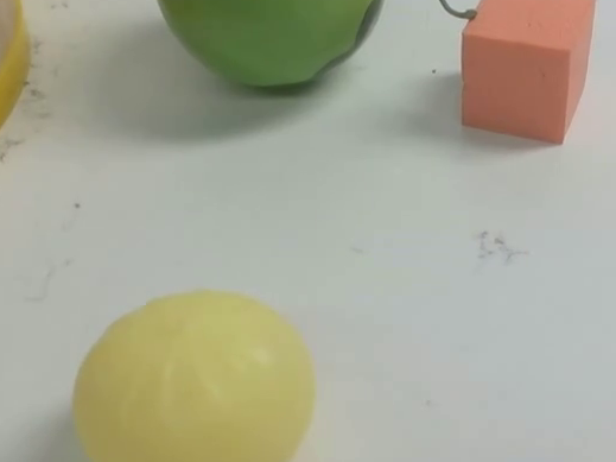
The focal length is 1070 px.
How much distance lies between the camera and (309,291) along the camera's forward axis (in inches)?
12.01

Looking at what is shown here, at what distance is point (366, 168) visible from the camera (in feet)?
1.123

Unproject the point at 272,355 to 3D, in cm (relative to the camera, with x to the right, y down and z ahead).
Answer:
(-0.8, 2.9, 24.7)

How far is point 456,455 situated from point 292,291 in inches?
2.82

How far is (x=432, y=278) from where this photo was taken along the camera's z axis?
0.997 ft

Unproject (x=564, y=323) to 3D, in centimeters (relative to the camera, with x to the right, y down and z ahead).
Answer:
(7.0, 2.5, 28.7)

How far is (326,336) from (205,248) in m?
0.051

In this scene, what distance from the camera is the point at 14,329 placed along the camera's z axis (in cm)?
30.4

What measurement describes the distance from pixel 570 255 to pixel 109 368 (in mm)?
137

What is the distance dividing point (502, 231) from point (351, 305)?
0.053 m

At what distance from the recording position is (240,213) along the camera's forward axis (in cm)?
33.2

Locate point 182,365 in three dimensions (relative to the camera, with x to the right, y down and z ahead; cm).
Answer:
(-2.7, 2.9, 23.8)

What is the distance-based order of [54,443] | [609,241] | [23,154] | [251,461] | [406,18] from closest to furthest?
[251,461], [54,443], [609,241], [23,154], [406,18]

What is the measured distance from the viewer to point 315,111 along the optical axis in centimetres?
36.7

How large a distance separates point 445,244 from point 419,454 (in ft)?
0.245

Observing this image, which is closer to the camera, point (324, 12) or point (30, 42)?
point (324, 12)

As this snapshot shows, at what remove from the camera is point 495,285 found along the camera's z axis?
0.300 m

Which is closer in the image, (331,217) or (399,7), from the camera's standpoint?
(331,217)

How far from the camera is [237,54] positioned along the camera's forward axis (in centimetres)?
34.8

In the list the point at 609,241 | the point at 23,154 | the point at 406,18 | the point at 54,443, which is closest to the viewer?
the point at 54,443

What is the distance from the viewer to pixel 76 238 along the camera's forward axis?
0.330m

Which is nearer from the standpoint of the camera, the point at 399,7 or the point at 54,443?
the point at 54,443

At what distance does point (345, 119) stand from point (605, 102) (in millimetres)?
88
